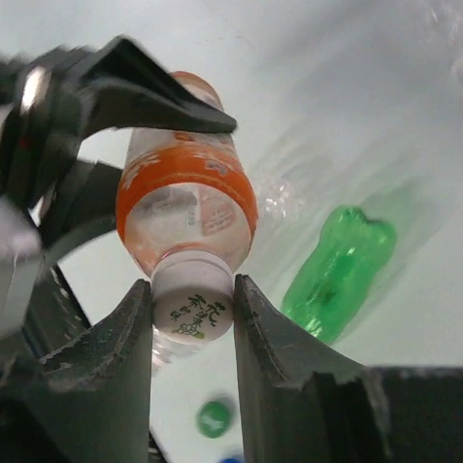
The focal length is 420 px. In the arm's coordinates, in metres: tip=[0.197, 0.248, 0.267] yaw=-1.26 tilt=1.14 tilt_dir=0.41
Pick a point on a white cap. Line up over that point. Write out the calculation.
White cap: pixel (191, 281)
Spot straight below the gripper: (194, 283)
Error right in the image ≈ 0.003 m
Error up in the image ≈ -0.001 m
Image right, in the arm's axes = (cos(yaw), sin(yaw)) = (cos(-1.26), sin(-1.26)) = (0.306, -0.952)
Image up, in the arm's axes = (-sin(yaw), cos(yaw)) = (0.952, 0.306)
Move = error right × image right + error up × image up = 0.003 × (0.306, -0.952) + (-0.001) × (0.952, 0.306) = (0.000, -0.003) m
New position = tip + move = (0.197, 0.248) + (0.000, -0.003) = (0.197, 0.245) m
Distance to move = √(0.000² + (-0.003)²) = 0.003 m
Already lined up (within 0.02 m)? 0.003 < 0.02, so yes
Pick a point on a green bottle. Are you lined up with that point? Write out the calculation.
Green bottle: pixel (325, 295)
Spot straight below the gripper: (194, 283)
Error right in the image ≈ 0.061 m
Error up in the image ≈ 0.015 m, after correcting for the viewing angle (in raw pixels, the point is below the landing spot)
Image right, in the arm's axes = (cos(yaw), sin(yaw)) = (cos(-1.26), sin(-1.26)) = (0.306, -0.952)
Image up, in the arm's axes = (-sin(yaw), cos(yaw)) = (0.952, 0.306)
Move = error right × image right + error up × image up = 0.061 × (0.306, -0.952) + 0.015 × (0.952, 0.306) = (0.033, -0.053) m
New position = tip + move = (0.197, 0.248) + (0.033, -0.053) = (0.230, 0.195) m
Distance to move = √(0.033² + (-0.053)²) = 0.062 m
Lined up (within 0.02 m)? 0.062 ≥ 0.02, so no
